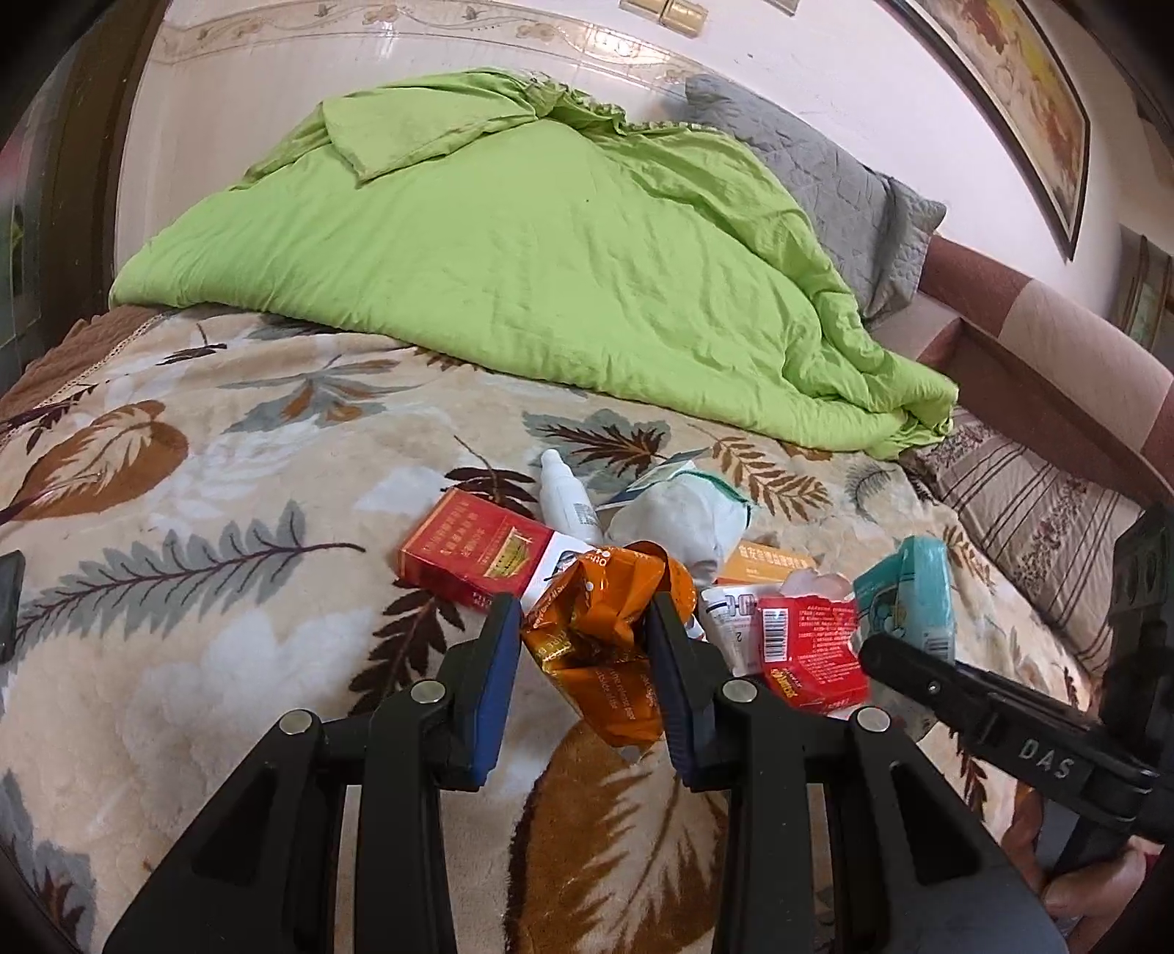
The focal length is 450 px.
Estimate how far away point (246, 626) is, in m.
0.150
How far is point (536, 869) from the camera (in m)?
0.116
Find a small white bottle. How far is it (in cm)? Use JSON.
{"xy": [569, 511], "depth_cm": 25.8}
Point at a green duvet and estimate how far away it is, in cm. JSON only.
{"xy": [495, 220], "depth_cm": 43.0}
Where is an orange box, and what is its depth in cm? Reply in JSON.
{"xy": [756, 561], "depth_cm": 27.3}
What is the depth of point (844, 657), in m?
0.231
